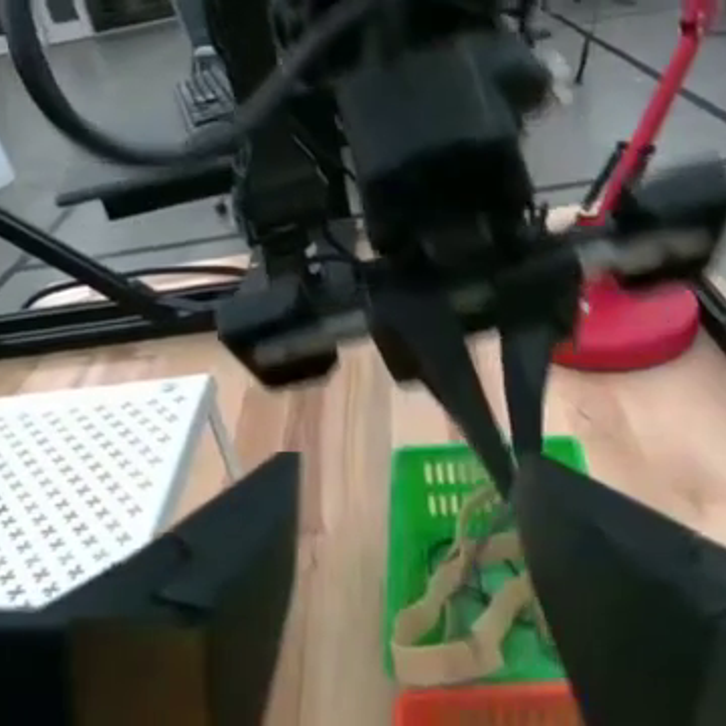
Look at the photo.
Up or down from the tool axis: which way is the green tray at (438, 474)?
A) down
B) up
A)
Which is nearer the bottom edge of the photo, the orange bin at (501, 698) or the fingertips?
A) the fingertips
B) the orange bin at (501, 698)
B)
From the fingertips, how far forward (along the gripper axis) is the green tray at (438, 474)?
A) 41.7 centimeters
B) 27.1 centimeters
B)
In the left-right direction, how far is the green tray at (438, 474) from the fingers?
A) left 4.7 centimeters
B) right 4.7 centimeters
B)
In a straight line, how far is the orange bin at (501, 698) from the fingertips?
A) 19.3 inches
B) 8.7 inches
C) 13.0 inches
B)
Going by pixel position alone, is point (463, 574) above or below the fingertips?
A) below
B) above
A)
